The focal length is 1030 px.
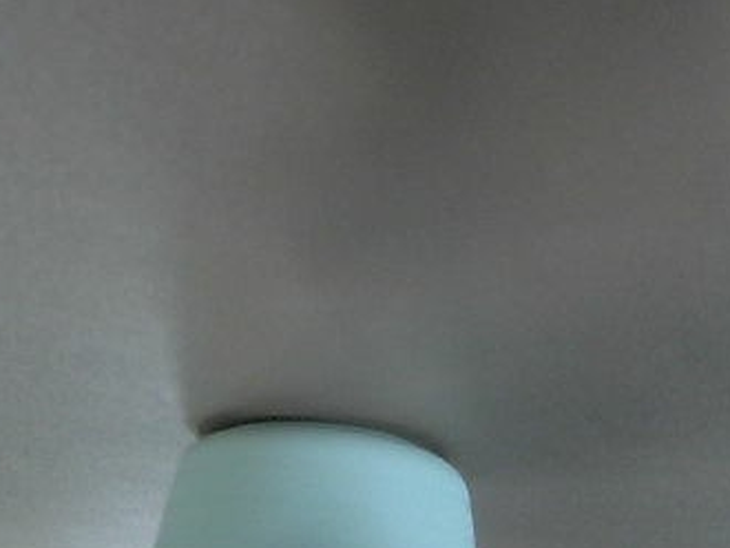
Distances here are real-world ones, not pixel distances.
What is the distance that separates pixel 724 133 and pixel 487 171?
0.02 meters

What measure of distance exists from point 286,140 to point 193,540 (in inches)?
3.81

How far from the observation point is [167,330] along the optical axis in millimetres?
154

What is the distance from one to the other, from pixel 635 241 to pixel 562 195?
0.01 metres

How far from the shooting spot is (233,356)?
16.3cm

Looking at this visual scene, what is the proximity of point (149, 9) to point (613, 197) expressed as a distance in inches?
2.07

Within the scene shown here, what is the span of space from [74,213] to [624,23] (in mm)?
68

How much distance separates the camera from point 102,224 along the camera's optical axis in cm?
12.4

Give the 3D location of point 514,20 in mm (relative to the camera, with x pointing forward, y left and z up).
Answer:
(85, -12, 21)

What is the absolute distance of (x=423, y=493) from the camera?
0.19 metres

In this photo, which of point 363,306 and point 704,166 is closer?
point 704,166

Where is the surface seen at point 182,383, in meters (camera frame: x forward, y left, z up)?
(0.176, 0.031, -0.019)

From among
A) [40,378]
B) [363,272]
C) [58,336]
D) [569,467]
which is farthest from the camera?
[569,467]

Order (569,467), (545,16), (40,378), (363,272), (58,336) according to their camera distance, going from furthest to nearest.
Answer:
(569,467) → (40,378) → (58,336) → (363,272) → (545,16)

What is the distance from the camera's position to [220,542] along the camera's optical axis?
0.17 m

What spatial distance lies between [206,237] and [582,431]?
8.8cm

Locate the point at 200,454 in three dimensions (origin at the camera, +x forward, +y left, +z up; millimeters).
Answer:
(193, 31, -34)

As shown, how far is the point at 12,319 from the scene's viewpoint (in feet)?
0.51

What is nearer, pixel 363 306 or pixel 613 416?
pixel 363 306

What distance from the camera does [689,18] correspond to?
0.276 ft

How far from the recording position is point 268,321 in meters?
0.15

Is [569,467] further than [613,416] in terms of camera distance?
Yes

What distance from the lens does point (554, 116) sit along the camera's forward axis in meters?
0.10
